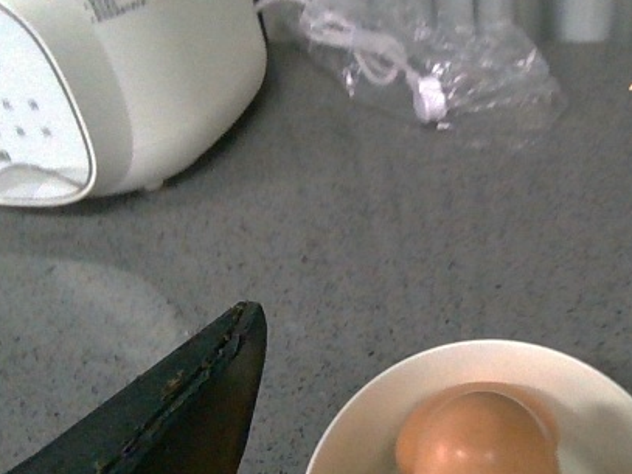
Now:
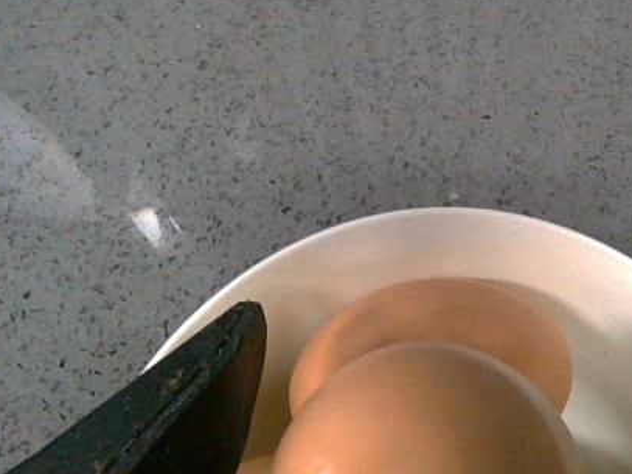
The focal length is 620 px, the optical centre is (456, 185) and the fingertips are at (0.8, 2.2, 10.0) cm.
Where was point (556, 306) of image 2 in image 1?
[548, 398]
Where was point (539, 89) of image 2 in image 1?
[532, 265]
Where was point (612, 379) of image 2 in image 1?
[585, 441]
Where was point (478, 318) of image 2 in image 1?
[501, 392]
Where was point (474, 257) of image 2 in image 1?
[496, 369]
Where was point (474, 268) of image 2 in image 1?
[497, 376]
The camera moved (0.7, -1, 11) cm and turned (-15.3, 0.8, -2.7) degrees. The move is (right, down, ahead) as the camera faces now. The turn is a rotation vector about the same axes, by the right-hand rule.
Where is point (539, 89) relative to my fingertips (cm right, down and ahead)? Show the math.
Match in image 1: (532, 265)
Lens distortion: small, but there's too little parallax to triangulate reliably
Depth ≈ 22.0 cm
Right of the camera = (x − centre x) × depth / focal length = (539 − 456) × 22.0 / 620 = 2.9 cm
Down from the camera = (y − centre y) × depth / focal length = (89 − 185) × 22.0 / 620 = -3.4 cm
From the fingertips = (right, down, depth) − fingertips = (2.9, -3.4, 22.0) − (0.8, 2.2, 10.0) = (2.1, -5.6, 12.0) cm
Would closing now pinch that exact spot? no
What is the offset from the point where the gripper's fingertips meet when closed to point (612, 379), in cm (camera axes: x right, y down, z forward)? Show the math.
Match in image 1: (585, 441)
Lens distortion: small
With the camera's turn undone = (585, 441) rotated by (15.3, -0.8, 2.7) degrees = (560, 267)
Disparity in y = 267 − 379 = -112 px
Pixels from centre = 267 − 185 = 82 px
Depth = (focal length × move down − pixels from centre × move ahead) / disparity = (620 × (-1) − 82 × 11) / (-112) = (-620 − 902) / (-112) = -1522 / (-112) = 13.6 cm
Right of the camera = (x − centre x) × depth / focal length = (612 − 456) × 13.6 / 620 = 3.4 cm
Down from the camera = (y − centre y) × depth / focal length = (379 − 185) × 13.6 / 620 = 4.3 cm
From the fingertips = (right, down, depth) − fingertips = (3.4, 4.3, 13.6) − (0.8, 2.2, 10.0) = (2.6, 2.1, 3.6) cm
Would closing now pinch that exact spot? no
